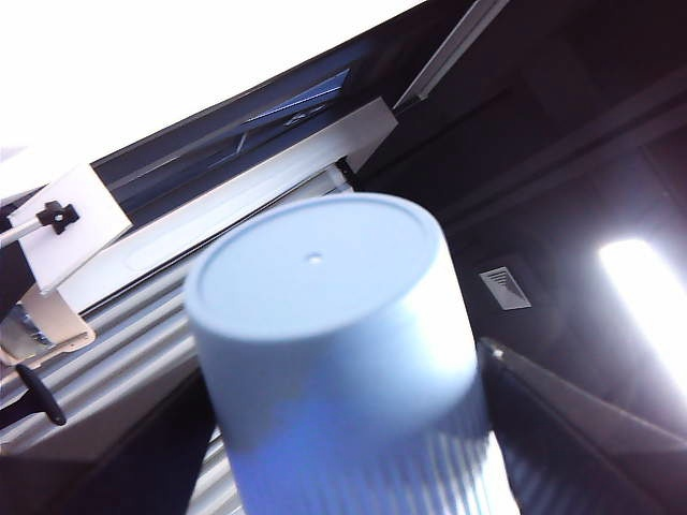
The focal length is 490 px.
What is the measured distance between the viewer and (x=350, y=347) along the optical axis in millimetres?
86

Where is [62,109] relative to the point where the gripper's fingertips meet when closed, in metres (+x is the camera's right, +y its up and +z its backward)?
(-0.537, 0.303, -0.779)

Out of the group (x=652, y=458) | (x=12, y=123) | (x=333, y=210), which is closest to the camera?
(x=652, y=458)

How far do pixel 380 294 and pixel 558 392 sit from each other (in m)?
0.043

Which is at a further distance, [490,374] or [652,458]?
[490,374]

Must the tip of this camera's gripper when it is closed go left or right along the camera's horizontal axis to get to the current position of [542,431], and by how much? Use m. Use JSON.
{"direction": "right", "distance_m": 0.039}

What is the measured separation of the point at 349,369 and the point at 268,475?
3.0 centimetres

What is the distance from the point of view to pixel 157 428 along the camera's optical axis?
9.8 centimetres

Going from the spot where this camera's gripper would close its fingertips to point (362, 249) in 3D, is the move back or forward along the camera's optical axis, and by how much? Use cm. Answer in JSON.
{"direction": "back", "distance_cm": 3.2}

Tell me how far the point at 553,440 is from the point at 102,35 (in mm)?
926

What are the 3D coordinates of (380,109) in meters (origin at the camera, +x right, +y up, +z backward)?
(0.163, 0.836, -2.748)

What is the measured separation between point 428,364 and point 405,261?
2.0cm

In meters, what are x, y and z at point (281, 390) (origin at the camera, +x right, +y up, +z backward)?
(-0.013, -0.024, -0.088)

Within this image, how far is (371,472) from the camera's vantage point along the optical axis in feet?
0.301

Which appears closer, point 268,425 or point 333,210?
point 268,425

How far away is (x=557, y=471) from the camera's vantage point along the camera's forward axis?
0.314 ft

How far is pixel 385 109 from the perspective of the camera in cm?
275.7

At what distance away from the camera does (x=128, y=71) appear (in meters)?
0.913

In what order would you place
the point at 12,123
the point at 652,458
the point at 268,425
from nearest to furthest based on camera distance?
the point at 652,458
the point at 268,425
the point at 12,123

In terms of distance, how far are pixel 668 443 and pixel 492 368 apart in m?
0.042

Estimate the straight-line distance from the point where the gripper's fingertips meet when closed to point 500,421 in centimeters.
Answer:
4.1

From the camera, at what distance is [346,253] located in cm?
10.1

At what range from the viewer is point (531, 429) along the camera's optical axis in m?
0.106

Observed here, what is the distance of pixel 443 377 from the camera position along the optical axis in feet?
0.311

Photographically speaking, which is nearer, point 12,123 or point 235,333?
point 235,333

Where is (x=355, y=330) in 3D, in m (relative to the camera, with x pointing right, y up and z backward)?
(0.001, -0.013, -0.086)
